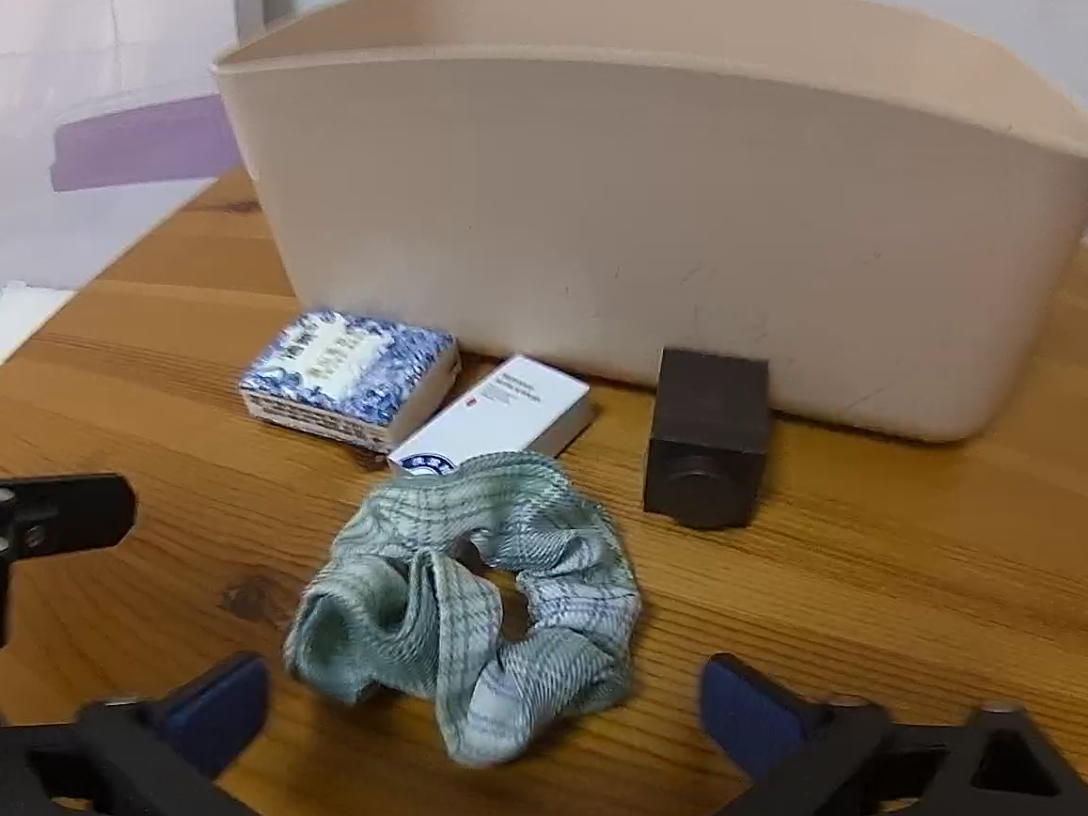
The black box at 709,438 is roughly 3.1 centimeters across.
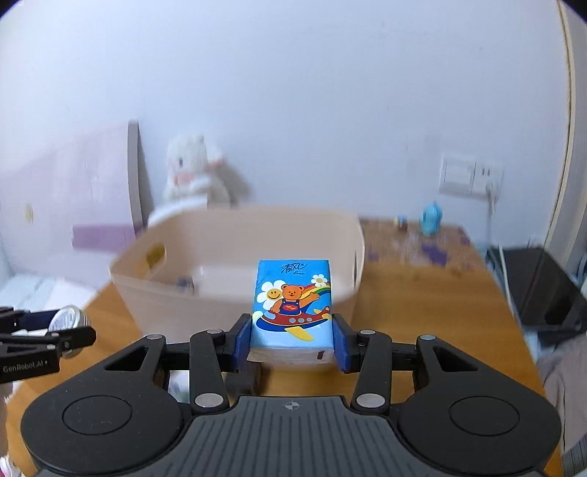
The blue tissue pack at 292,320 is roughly 3.7 centimeters across.
